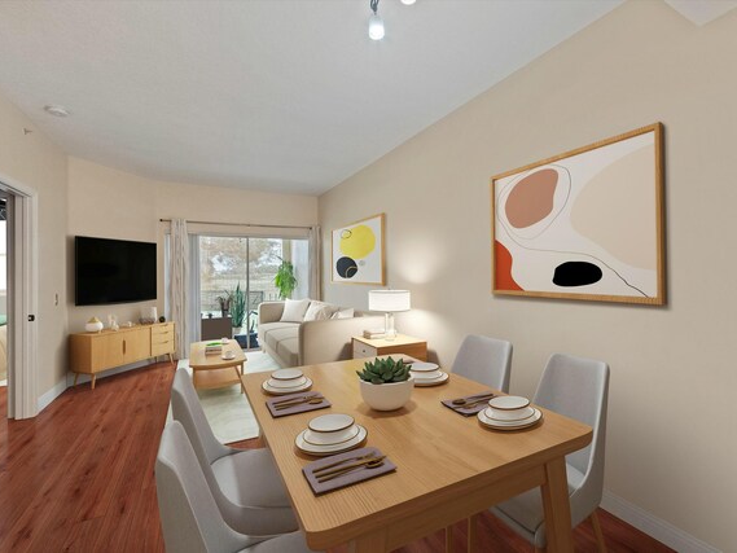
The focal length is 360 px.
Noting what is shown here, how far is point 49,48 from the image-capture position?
2.15 meters

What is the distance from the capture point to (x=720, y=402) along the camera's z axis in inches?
60.9

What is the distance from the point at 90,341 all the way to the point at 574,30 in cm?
505

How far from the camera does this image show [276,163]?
4469mm

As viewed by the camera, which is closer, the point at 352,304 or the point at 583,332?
the point at 583,332

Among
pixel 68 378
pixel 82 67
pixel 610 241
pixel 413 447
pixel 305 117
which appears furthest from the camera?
pixel 68 378

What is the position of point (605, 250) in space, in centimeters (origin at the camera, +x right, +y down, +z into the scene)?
(126, -14, 194)

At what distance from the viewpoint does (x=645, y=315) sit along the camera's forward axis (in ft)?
5.89

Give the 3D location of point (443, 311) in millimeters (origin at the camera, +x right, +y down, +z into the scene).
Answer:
(660, 308, 3181)

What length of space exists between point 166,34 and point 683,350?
3.15 metres

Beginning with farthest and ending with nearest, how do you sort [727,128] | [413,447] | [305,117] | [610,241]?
[305,117]
[610,241]
[727,128]
[413,447]

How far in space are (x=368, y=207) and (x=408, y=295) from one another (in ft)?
5.40

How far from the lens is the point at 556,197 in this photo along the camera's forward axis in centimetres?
219

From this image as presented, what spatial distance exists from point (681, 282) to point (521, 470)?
4.20 feet

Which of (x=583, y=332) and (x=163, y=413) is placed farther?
(x=163, y=413)

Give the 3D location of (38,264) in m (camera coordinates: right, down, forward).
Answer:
(-3.08, -0.11, 3.31)

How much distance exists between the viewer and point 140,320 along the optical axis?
4.84 m

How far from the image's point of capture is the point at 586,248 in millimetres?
2028

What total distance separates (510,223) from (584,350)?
3.04 feet

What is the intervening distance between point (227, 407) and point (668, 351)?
3382mm

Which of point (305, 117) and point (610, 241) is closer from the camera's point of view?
point (610, 241)

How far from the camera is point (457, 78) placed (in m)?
2.54

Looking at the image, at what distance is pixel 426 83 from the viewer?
261 centimetres
